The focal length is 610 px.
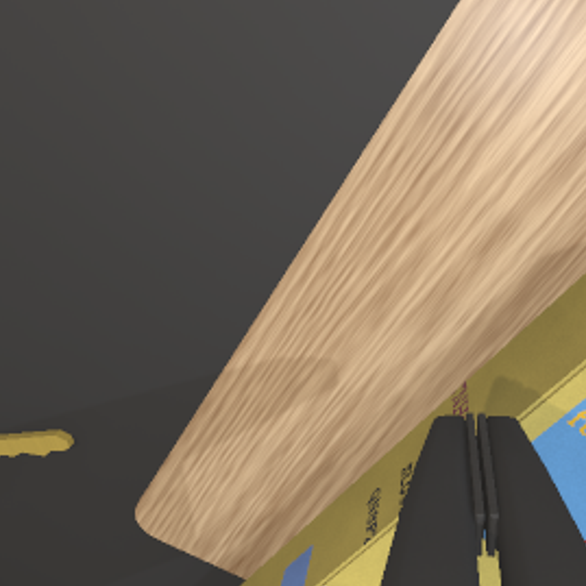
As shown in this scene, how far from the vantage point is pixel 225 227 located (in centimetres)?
16.7

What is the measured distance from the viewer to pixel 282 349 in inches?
7.13

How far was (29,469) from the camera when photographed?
224mm

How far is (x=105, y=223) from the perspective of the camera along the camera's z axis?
0.174 meters

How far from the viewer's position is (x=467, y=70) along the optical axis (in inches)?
5.30

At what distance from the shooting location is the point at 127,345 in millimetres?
192

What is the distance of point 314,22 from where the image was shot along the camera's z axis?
0.454ft
